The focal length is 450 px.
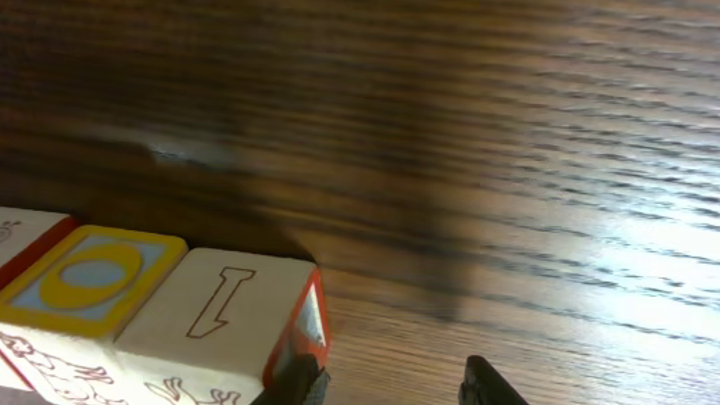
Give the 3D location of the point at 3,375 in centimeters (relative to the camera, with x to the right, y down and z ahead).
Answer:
(-8.1, 3.9, 10.6)

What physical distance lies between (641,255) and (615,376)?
0.036 meters

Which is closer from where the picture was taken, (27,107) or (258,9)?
(258,9)

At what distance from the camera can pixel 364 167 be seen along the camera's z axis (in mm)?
85

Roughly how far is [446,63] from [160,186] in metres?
0.068

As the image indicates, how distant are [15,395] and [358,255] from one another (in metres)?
0.184

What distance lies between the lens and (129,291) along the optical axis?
0.309 feet

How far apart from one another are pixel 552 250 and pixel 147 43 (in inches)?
3.27

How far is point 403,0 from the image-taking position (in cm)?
6.7

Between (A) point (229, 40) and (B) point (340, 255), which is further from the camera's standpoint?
(B) point (340, 255)

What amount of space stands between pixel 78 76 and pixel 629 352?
126mm

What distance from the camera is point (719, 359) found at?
0.088 meters

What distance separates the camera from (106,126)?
9.5cm

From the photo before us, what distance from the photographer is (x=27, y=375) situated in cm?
10.1

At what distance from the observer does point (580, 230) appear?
0.262 feet

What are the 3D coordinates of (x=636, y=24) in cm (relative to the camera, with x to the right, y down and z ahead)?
(3.8, -2.5, 6.0)

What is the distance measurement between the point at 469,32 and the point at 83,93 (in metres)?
0.075

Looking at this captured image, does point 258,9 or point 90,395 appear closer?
point 258,9

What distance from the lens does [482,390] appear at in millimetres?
74

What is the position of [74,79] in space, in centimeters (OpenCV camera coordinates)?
(-5.5, -2.4, 9.1)

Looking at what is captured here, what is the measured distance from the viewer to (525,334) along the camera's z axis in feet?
0.322
